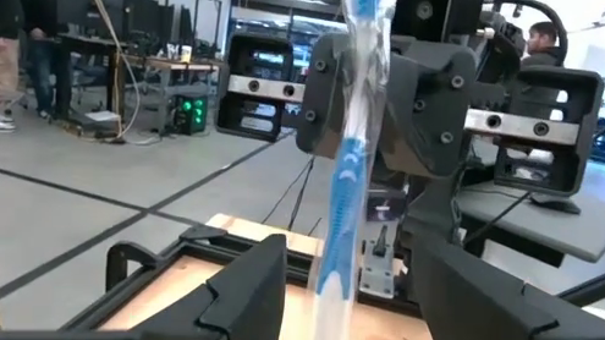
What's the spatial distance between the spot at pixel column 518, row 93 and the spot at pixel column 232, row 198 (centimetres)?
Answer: approx. 298.0cm
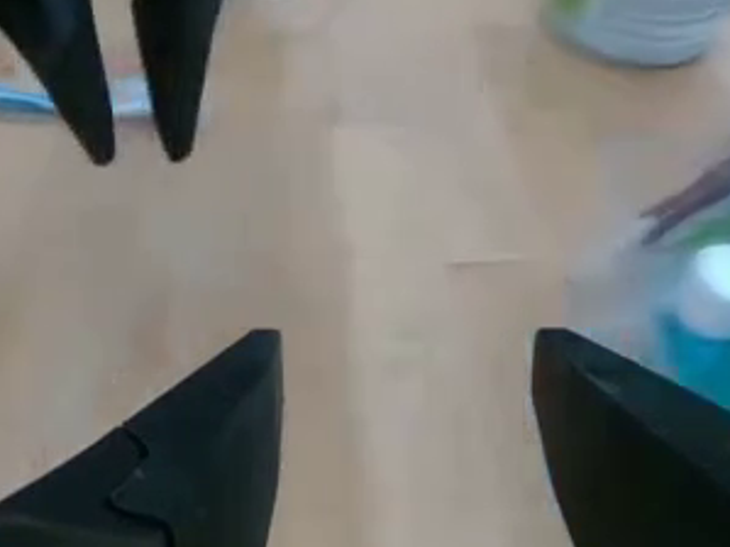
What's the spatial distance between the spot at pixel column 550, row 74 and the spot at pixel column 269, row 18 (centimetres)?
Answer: approx. 17.4cm
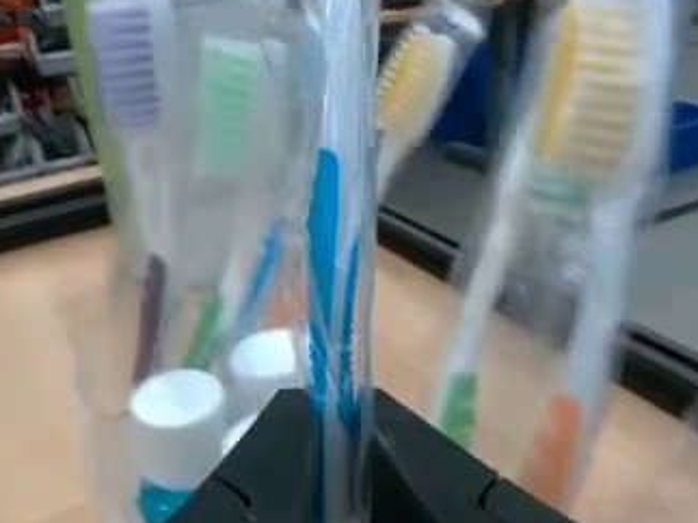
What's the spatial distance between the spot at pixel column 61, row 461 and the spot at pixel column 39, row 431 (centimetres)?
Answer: approx. 2.8cm
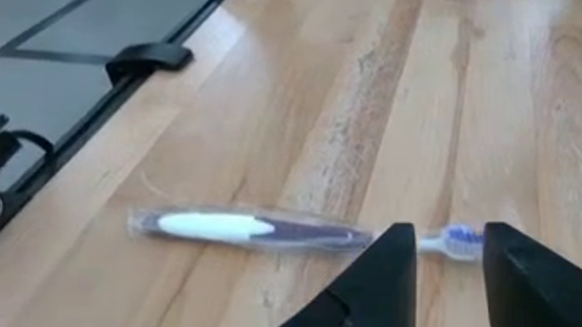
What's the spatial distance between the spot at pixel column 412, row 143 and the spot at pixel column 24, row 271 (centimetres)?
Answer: approx. 21.4cm
